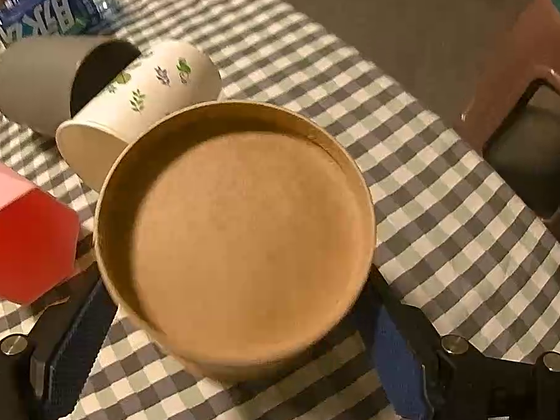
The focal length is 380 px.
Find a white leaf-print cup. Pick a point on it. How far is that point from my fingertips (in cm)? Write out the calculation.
Where the fingertips would meet: at (232, 268), depth ≈ 13.1 cm
White leaf-print cup: at (142, 110), depth ≈ 17.1 cm
Ahead = object depth - fingertip depth = 17.1 - 13.1 = 4.0 cm
Right of the fingertips ≈ -4.1 cm
Down from the fingertips ≈ -6.1 cm
Straight-line distance = sqrt(ahead^2 + right^2 + down^2) = sqrt(4.0^2 + (-4.1)^2 + (-6.1)^2) = 8.4 cm
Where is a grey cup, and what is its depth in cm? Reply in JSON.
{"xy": [55, 82], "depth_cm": 19.4}
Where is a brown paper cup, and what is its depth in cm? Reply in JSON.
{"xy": [241, 235], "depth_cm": 10.1}
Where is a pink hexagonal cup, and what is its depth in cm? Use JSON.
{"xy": [11, 228], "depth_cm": 15.9}
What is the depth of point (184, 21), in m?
0.311
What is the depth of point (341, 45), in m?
0.256
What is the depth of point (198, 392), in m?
0.155
